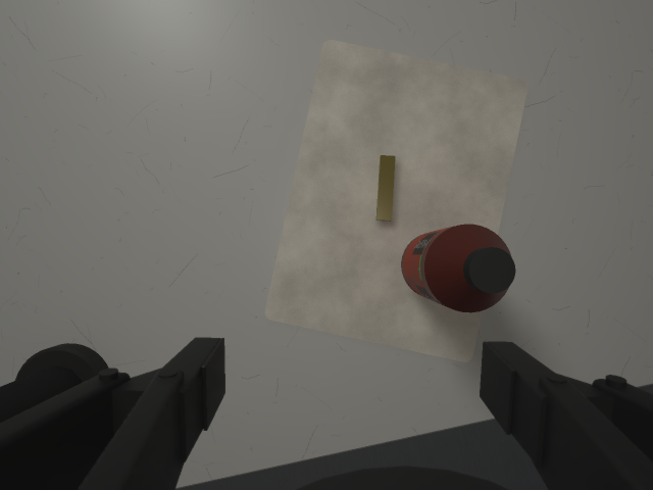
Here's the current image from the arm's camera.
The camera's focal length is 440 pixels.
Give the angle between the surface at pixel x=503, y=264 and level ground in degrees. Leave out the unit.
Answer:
0
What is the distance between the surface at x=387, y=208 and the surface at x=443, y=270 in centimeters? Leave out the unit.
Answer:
14
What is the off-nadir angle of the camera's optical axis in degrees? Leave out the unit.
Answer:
2
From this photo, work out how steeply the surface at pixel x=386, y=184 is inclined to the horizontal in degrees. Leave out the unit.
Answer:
0
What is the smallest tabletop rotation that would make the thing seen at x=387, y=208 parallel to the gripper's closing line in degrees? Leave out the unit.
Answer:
87
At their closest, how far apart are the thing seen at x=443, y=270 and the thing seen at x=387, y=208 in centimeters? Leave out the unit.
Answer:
3
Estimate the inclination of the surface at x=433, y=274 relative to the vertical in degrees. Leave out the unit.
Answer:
33
